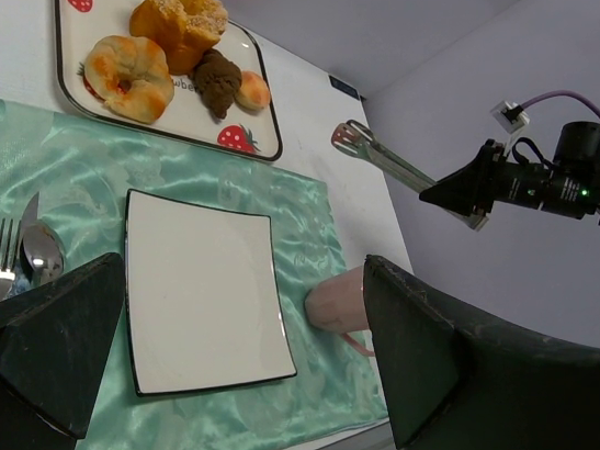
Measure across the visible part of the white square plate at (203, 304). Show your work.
Physical size ≈ 21.0 cm
Edges: (194, 205), (216, 386)
Apparent size = √((216 - 194)² + (386 - 205)²) = 182 px
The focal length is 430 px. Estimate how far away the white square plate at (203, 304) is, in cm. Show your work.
Depth = focal length · physical size / apparent size = 430 · 21.0 / 182 = 49.6 cm
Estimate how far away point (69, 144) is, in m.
0.456
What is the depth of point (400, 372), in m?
0.111
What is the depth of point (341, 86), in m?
0.980
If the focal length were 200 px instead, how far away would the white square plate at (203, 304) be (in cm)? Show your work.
Depth = focal length · physical size / apparent size = 200 · 21.0 / 182 = 23.1 cm
